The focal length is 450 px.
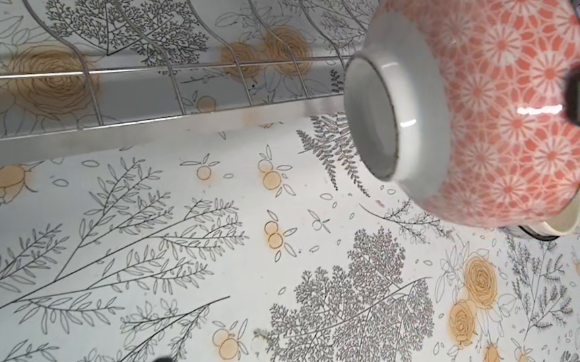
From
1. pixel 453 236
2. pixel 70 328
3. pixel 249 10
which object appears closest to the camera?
pixel 70 328

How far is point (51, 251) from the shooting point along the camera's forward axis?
0.26 m

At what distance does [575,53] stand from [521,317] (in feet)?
1.05

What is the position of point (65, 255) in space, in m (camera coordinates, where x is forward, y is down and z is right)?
(0.257, 0.031, -0.103)

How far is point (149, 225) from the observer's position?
27.6 cm

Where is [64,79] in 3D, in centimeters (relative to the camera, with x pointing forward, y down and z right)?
(27.7, -5.4, -11.7)

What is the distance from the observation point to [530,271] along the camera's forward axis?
0.40 meters

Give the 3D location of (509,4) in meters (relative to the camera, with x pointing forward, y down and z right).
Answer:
(0.127, -0.052, 0.069)

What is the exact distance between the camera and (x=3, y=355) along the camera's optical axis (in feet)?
0.78

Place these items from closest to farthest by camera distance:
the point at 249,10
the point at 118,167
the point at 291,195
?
the point at 118,167
the point at 291,195
the point at 249,10

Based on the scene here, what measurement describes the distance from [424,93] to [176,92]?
0.630 ft

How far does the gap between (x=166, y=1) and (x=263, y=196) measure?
0.448 feet

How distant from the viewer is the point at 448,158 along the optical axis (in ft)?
0.48

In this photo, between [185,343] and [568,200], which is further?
[185,343]

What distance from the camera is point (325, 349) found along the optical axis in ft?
0.98

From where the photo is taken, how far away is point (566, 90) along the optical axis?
0.12 meters

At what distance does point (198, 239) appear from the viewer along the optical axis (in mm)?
284

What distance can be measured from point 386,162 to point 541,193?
0.06 meters

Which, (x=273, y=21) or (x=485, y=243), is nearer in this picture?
(x=273, y=21)

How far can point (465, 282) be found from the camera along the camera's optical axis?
36.2 cm

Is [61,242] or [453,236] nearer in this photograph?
[61,242]

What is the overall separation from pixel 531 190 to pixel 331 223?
7.50 inches

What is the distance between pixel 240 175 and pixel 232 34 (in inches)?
3.84
